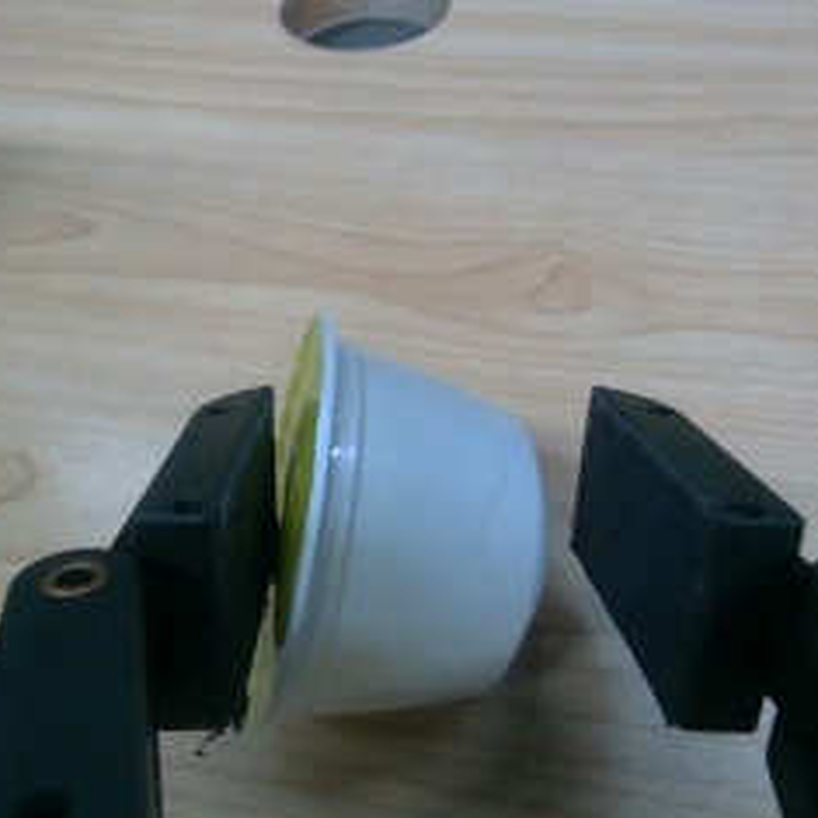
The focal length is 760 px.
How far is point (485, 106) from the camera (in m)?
0.187
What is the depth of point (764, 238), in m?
0.154
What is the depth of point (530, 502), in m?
0.082
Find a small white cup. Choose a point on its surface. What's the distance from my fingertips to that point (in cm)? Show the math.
Where the fingertips would meet: at (413, 461), depth ≈ 11.2 cm
Small white cup: at (409, 530), depth ≈ 7.6 cm
Forward = object depth − fingertip depth = 7.6 − 11.2 = -3.6 cm
Right of the fingertips ≈ -0.3 cm
Down from the fingertips ≈ 0.5 cm
Distance = √(forward² + right² + down²) = √((-3.6)² + (-0.3)² + 0.5²) = 3.6 cm
